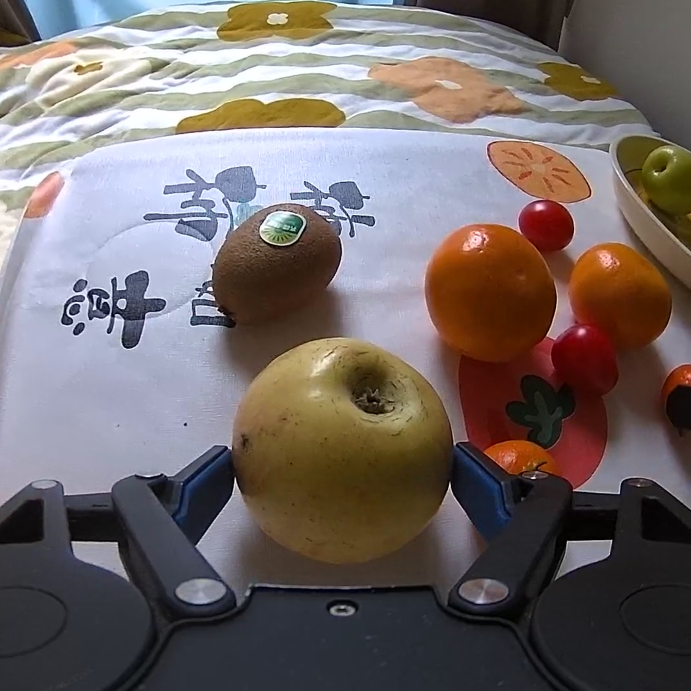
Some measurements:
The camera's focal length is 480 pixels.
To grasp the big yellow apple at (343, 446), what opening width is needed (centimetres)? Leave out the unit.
6.2

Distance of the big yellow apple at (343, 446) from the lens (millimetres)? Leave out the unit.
118

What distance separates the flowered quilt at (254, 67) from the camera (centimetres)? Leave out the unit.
78.4

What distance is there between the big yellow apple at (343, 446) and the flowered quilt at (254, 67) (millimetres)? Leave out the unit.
879

